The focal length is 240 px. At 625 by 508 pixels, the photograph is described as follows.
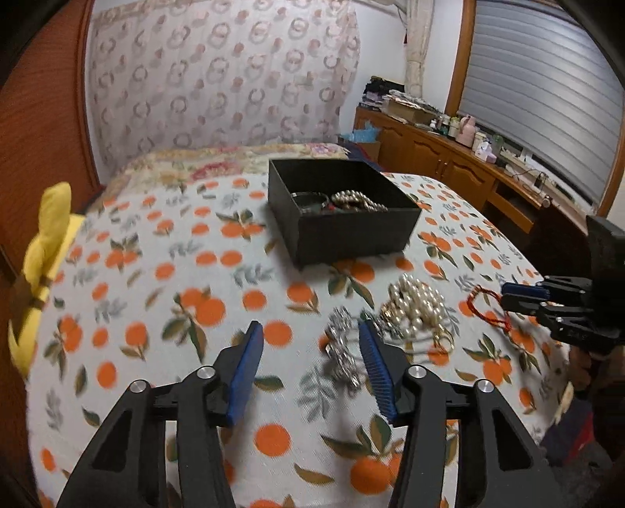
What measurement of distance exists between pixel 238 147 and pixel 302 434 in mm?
1431

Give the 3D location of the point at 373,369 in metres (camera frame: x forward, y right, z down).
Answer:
(0.096, 0.027, 0.045)

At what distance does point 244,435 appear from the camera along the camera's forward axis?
11.2cm

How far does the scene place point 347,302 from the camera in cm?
19.8

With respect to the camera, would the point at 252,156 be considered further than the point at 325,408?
Yes

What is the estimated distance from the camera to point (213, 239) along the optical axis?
0.761 ft

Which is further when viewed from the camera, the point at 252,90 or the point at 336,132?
the point at 336,132

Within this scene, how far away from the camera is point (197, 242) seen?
22.6cm

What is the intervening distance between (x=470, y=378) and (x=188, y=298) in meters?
0.243

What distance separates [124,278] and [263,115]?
2043 millimetres

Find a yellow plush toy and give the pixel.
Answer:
(43, 250)

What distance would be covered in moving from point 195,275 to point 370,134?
2015 millimetres

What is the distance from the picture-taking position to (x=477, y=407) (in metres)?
0.055

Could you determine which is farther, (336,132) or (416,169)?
(336,132)

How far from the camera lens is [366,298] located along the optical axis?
0.203m

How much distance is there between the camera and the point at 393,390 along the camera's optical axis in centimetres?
7.4

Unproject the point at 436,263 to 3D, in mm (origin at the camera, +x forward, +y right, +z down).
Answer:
(253, 145, -2)

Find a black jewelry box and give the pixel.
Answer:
[344, 211]

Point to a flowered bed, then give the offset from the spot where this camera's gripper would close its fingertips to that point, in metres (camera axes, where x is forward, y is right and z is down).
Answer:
(234,156), offset (1.011, -0.411, -0.616)

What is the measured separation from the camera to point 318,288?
0.670ft

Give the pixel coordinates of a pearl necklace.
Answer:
(416, 303)
